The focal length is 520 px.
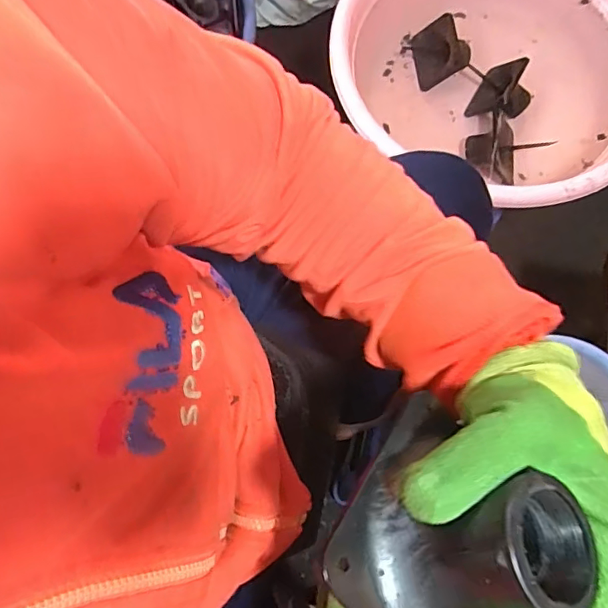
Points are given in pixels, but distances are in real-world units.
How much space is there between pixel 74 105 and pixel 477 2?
820 mm

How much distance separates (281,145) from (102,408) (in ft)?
0.487

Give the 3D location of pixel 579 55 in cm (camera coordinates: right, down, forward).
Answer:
(41.2, -37.2, 78.4)

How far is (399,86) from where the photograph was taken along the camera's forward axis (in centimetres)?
77.7

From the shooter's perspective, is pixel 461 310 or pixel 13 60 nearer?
pixel 13 60

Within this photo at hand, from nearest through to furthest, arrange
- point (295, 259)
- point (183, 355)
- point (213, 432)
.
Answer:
point (183, 355)
point (213, 432)
point (295, 259)

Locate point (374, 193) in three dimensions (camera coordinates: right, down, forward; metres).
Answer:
(0.037, -0.058, 0.274)

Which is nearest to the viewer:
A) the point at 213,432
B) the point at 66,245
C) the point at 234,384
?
the point at 66,245

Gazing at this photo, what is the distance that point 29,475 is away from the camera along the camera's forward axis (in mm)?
157

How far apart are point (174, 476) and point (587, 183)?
593 millimetres

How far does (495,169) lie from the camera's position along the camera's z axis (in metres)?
0.688

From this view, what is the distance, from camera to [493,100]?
0.752 metres

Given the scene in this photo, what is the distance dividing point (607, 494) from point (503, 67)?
736 millimetres

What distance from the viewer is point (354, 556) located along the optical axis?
0.180 meters

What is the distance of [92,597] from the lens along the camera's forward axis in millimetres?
188

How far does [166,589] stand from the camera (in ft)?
0.722

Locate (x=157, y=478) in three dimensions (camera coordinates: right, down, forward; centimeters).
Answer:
(-5.8, 7.0, 20.9)

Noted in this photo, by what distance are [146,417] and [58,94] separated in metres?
0.116

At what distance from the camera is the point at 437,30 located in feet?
2.504

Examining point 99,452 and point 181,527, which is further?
point 181,527

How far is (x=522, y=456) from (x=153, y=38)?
0.629ft

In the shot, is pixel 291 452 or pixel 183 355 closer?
pixel 183 355

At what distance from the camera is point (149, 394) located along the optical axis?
20.1 cm
